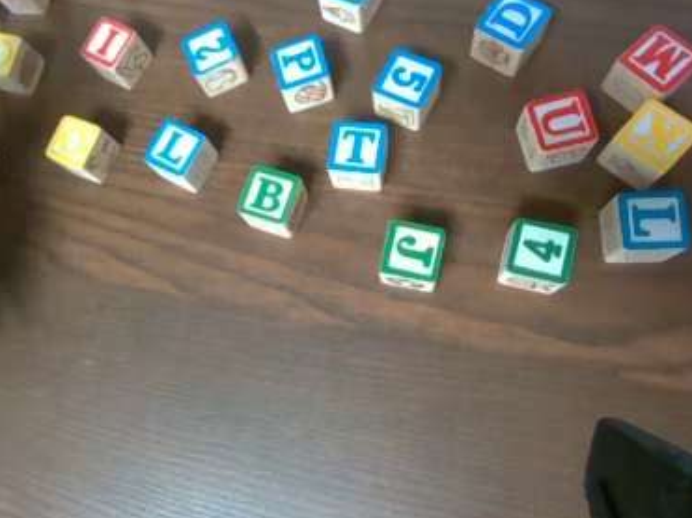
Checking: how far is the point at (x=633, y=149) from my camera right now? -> The camera is 33.1 cm from the point at (x=633, y=149).
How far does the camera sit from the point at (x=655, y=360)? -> Depth: 33.6 cm.
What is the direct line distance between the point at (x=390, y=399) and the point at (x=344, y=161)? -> It comes to 13.5 cm.
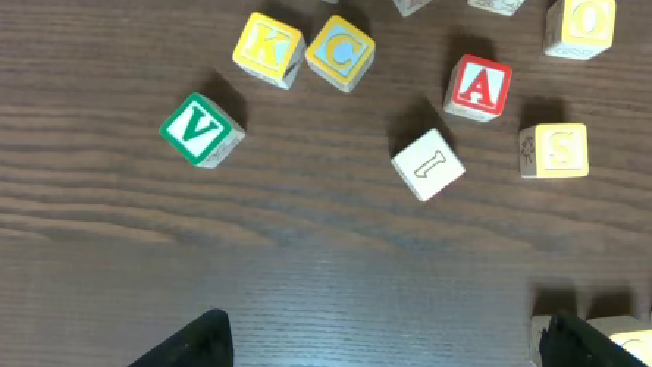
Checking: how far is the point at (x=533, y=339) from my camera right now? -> The camera is 27.9 cm from the point at (x=533, y=339).
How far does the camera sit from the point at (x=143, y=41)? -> Depth: 30.5 cm.
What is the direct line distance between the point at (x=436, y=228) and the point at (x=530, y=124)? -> It comes to 8.8 cm.
